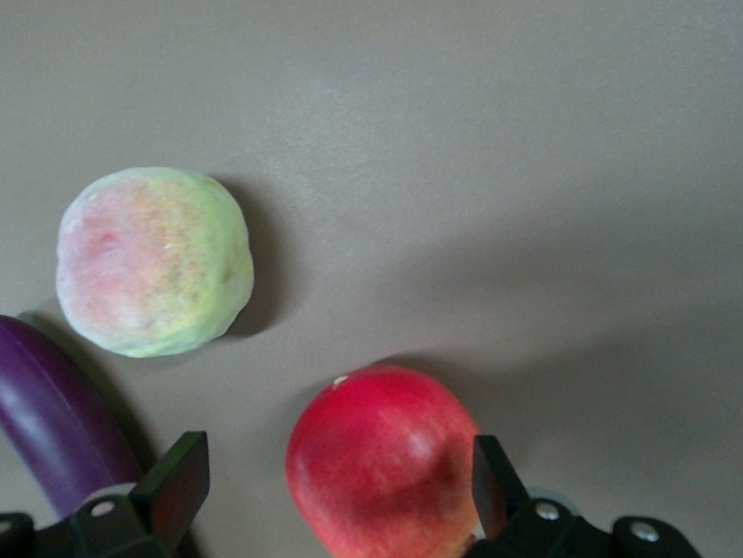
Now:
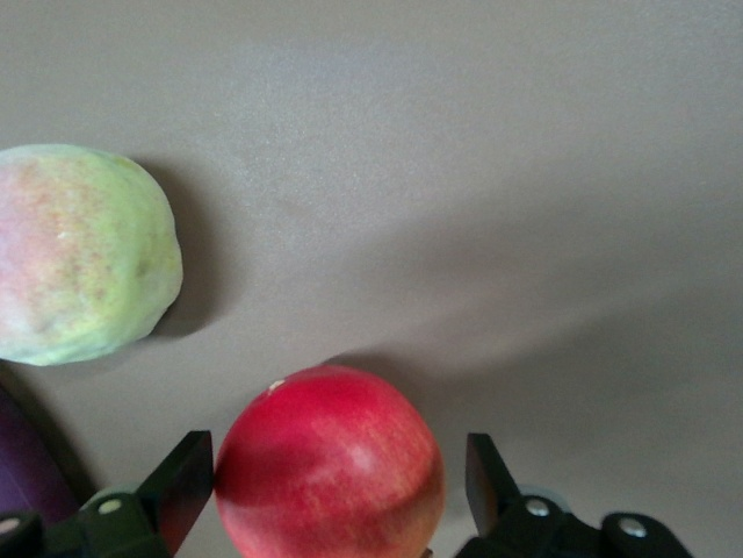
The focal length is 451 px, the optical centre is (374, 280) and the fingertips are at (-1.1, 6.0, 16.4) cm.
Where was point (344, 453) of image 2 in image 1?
[408, 438]
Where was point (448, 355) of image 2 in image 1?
[490, 358]
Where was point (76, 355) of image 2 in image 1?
[168, 349]
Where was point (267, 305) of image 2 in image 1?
[326, 310]
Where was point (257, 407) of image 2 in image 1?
[325, 398]
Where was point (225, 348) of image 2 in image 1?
[286, 348]
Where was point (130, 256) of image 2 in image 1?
[219, 264]
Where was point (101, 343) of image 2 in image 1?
[191, 339]
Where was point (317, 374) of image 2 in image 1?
[377, 372]
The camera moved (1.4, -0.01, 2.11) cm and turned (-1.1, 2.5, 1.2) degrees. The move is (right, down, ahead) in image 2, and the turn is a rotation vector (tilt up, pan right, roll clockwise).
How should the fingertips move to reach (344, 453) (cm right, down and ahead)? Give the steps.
Same point in image 1: (408, 438)
Lens distortion: small
Corrected for the turn = (408, 438) rotated by (1.1, -2.5, -1.2) degrees = (391, 427)
Parallax in x = 391 - 344 = 47 px
Pixels from centre = 391 - 374 = 17 px
Depth = (focal length * move right - pixels from centre * move ahead) / parallax = (451 * 1.4 - 17 * 2.11) / 47 = (631.4 - 35.87) / 47 = 595.53 / 47 = 12.7 cm
Right of the camera = (x - centre x) * depth / focal length = (344 - 374) * 12.7 / 451 = -0.8 cm
Down from the camera = (y - centre y) * depth / focal length = (453 - 280) * 12.7 / 451 = 4.9 cm
From the fingertips = (right, down, depth) - fingertips = (-0.8, 4.9, 12.7) - (-1.1, 6.0, 16.4) = (0.3, -1.1, -3.7) cm
Would the fingertips close on that exact spot? maybe
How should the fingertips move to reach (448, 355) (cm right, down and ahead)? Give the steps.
Same point in image 1: (490, 358)
Lens distortion: small
Corrected for the turn = (490, 358) rotated by (1.1, -2.5, -1.2) degrees = (470, 346)
Parallax in x = 470 - 448 = 22 px
Pixels from centre = 470 - 374 = 96 px
Depth = (focal length * move right - pixels from centre * move ahead) / parallax = (451 * 1.4 - 96 * 2.11) / 22 = (631.4 - 202.56) / 22 = 428.84 / 22 = 19.5 cm
Right of the camera = (x - centre x) * depth / focal length = (448 - 374) * 19.5 / 451 = 3.2 cm
Down from the camera = (y - centre y) * depth / focal length = (355 - 280) * 19.5 / 451 = 3.2 cm
From the fingertips = (right, down, depth) - fingertips = (3.2, 3.2, 19.5) - (-1.1, 6.0, 16.4) = (4.3, -2.8, 3.1) cm
Would the fingertips close on that exact spot? no
